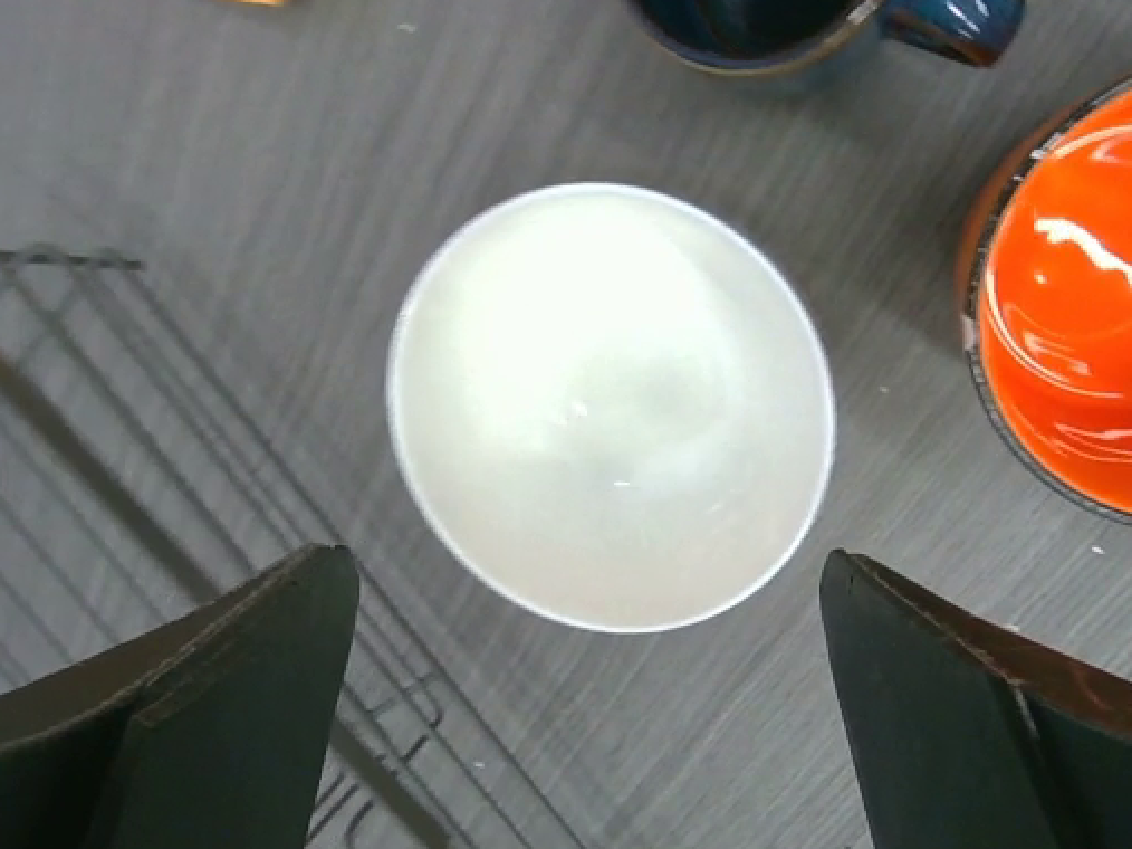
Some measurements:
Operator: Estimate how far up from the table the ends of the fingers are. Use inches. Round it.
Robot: approx. 5 in
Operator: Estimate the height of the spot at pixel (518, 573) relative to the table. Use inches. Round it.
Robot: approx. 2 in
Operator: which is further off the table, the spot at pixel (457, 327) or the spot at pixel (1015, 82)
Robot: the spot at pixel (457, 327)
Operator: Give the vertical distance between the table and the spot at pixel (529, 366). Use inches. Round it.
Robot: approx. 1 in
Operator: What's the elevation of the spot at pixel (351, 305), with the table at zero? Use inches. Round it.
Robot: approx. 0 in
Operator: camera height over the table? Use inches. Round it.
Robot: approx. 11 in
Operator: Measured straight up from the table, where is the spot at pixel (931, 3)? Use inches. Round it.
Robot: approx. 3 in
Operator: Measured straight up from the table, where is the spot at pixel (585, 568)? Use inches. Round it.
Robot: approx. 2 in
